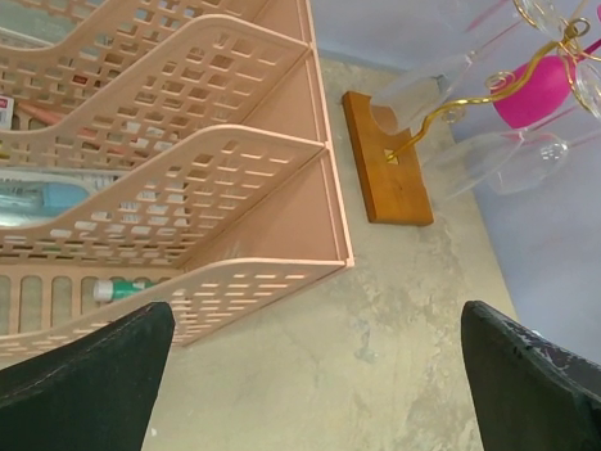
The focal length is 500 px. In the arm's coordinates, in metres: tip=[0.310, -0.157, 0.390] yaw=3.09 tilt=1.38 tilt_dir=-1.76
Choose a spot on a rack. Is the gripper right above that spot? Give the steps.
Rack: pixel (224, 213)
Going straight down, the gripper lands at: (66, 434)
Error right in the image ≈ 0.050 m
Error up in the image ≈ 0.155 m
Image right, in the arm's axes = (cos(yaw), sin(yaw)) = (cos(3.09), sin(3.09)) = (-0.999, 0.052)
Image up, in the arm's axes = (-sin(yaw), cos(yaw)) = (-0.052, -0.999)
Move = error right × image right + error up × image up = 0.050 × (-0.999, 0.052) + 0.155 × (-0.052, -0.999) = (-0.058, -0.152) m
New position = tip + move = (0.310, -0.157) + (-0.058, -0.152) = (0.252, -0.309) m
Length of the move = √((-0.058)² + (-0.152)²) = 0.163 m
Lined up (within 0.02 m)? 0.163 ≥ 0.02, so no
